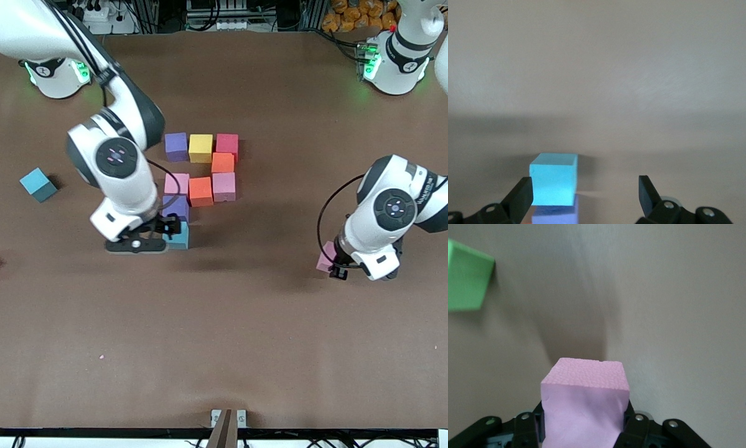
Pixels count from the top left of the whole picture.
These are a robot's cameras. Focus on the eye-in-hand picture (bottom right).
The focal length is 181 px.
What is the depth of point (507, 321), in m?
0.22
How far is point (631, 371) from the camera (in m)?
0.23
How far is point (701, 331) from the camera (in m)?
0.22
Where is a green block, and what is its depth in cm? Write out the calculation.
Pixel: (466, 275)
Edges: (471, 248), (471, 310)
Span in the image = 310 - 248 = 62 px
Real span ~ 6.5 cm
Depth = focal length * real span / span in the image = 181 * 6.5 / 62 = 19.0 cm
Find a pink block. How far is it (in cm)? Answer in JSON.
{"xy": [584, 400], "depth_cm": 12.4}
